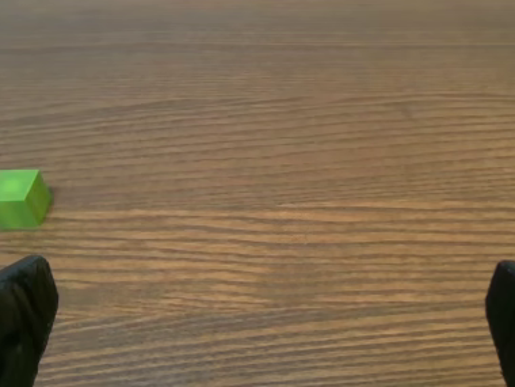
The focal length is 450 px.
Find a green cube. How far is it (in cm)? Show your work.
Location: (16, 198)
Edges: (16, 170), (16, 228)
Span in pixels = 228 - 170 = 58 px
Real span ~ 3.7 cm
Depth = focal length * real span / span in pixels = 450 * 3.7 / 58 = 28.7 cm
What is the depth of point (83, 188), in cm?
30.3
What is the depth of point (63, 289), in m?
0.245
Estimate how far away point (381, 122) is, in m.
0.360
